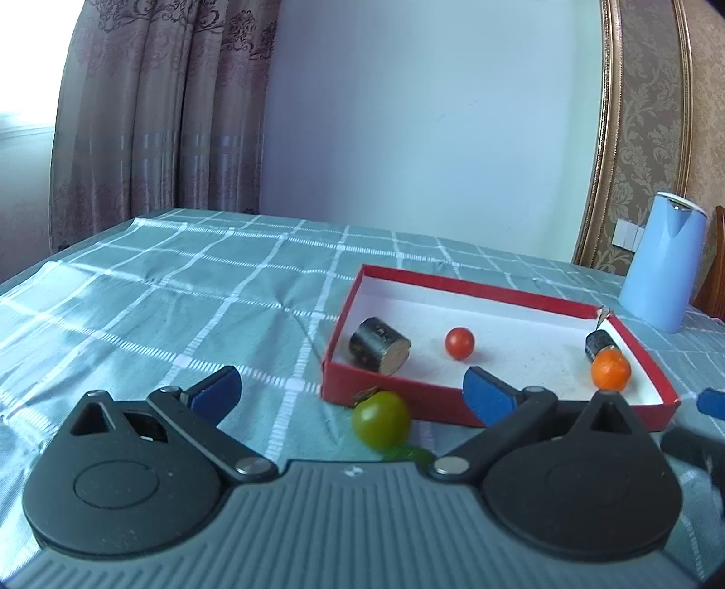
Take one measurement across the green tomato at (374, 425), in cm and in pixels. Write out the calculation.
Physical span ≈ 3.3 cm
Endpoints: (355, 435), (409, 409)
Apparent span = √((409 − 355)² + (435 − 409)²) = 60 px
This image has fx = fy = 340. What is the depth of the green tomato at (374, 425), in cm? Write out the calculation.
Depth = focal length × physical span ÷ apparent span = 340 × 3.3 ÷ 60 = 18.7 cm
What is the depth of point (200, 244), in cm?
45.6
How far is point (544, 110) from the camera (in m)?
0.888
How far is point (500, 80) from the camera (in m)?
0.905
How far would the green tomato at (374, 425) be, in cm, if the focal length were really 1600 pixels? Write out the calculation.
Depth = focal length × physical span ÷ apparent span = 1600 × 3.3 ÷ 60 = 88.0 cm
